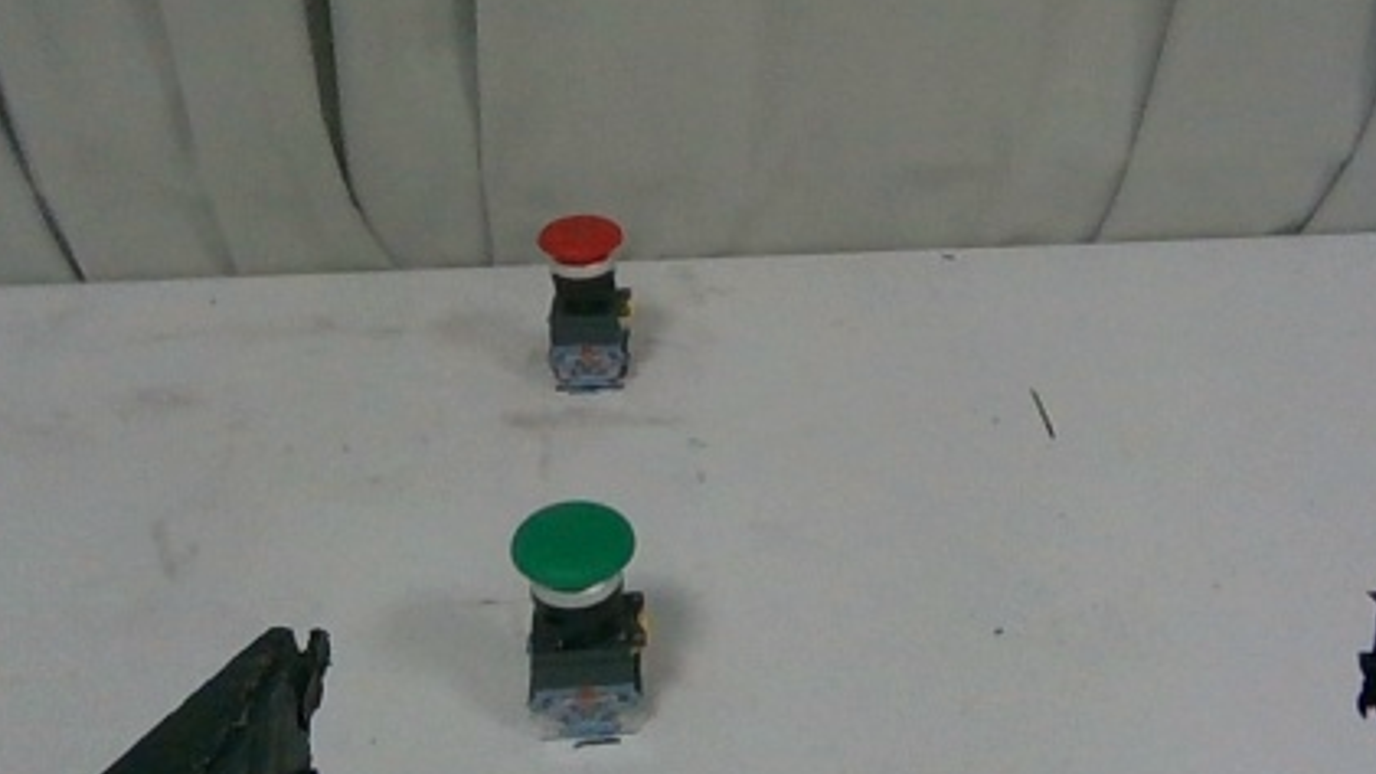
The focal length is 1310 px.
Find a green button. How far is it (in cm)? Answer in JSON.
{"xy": [573, 547], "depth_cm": 40.1}
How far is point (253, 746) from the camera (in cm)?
8.7
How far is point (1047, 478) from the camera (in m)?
0.544
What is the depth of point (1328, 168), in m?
0.690
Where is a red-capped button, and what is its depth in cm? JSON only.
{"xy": [573, 243], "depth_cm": 57.1}
